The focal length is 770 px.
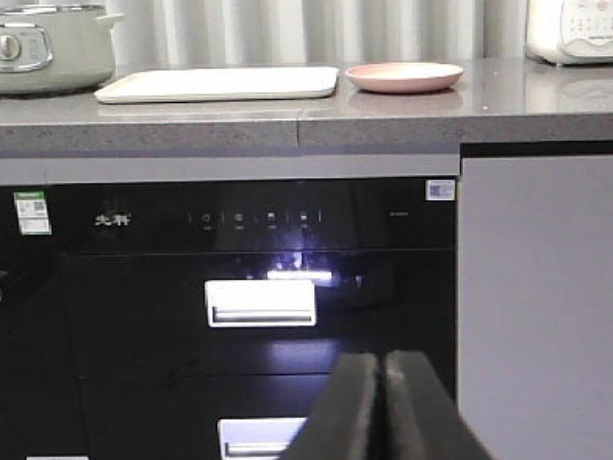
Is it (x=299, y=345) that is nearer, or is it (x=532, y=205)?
(x=532, y=205)

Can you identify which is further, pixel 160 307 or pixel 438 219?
pixel 160 307

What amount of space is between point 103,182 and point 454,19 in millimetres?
873

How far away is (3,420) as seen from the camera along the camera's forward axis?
130.4 centimetres

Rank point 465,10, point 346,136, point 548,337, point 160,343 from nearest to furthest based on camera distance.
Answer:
point 346,136
point 548,337
point 160,343
point 465,10

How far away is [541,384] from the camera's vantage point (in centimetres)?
118.3

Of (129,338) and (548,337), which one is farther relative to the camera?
(129,338)

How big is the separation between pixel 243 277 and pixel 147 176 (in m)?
0.20

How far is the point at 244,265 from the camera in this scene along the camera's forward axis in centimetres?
117.4

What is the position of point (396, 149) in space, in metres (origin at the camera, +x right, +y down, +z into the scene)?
(0.126, -0.113, 1.082)

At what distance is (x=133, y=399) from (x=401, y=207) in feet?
1.74

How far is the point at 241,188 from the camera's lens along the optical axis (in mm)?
1131

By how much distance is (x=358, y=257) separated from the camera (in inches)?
45.23

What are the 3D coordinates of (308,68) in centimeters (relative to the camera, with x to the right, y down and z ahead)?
(0.5, -30.8, 148.0)

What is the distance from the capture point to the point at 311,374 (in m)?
1.23

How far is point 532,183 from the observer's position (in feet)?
3.53

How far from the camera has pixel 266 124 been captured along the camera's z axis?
1.08 m

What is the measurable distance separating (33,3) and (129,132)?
0.85 metres

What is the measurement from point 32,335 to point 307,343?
1.380ft

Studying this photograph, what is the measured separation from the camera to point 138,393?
126.7cm

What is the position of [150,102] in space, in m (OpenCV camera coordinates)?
(-0.242, -0.200, 1.250)

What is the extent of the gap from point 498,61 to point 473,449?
1572mm

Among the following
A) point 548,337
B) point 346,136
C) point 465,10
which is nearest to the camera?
point 346,136
